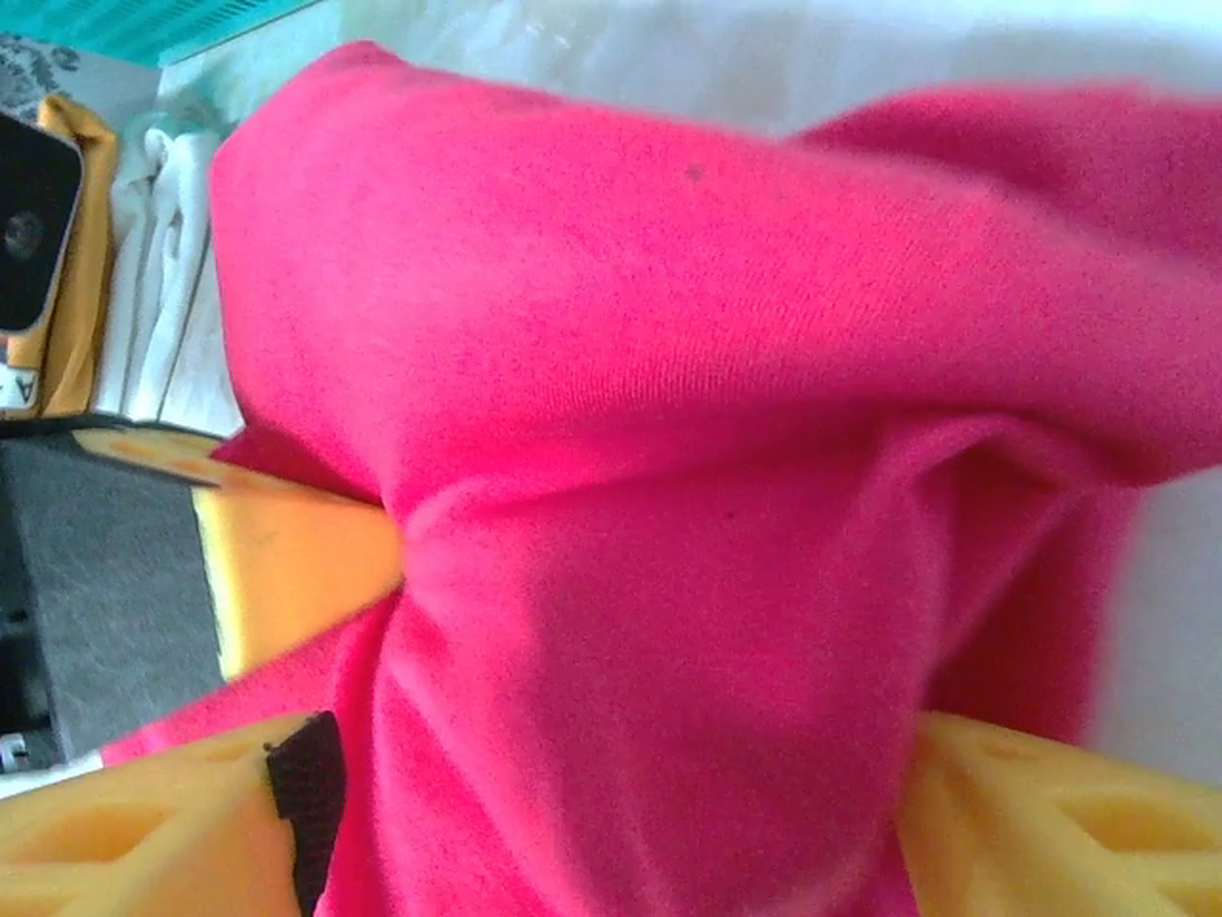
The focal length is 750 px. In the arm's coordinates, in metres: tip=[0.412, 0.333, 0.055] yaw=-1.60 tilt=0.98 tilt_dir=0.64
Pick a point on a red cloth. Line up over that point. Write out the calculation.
Red cloth: at (669, 478)
Where the gripper would land: (782, 729)
Offset right in the picture ≈ 0.010 m, ignoring height (the point only appears left of the landing spot because of the viewpoint)
Offset up in the picture ≈ 0.033 m
Picture right, in the arm's axes = (cos(yaw), sin(yaw)) = (cos(-1.60), sin(-1.60)) = (-0.029, -1.000)
Picture up, in the arm's axes = (-sin(yaw), cos(yaw)) = (1.000, -0.029)
Move = offset right × picture right + offset up × picture up = 0.010 × (-0.029, -1.000) + 0.033 × (1.000, -0.029) = (0.033, -0.011) m
New position = tip + move = (0.412, 0.333) + (0.033, -0.011) = (0.445, 0.322) m
Length of the move = √(0.033² + (-0.011)²) = 0.035 m
Lined up already (within 0.02 m)? 0.035 ≥ 0.02, so no
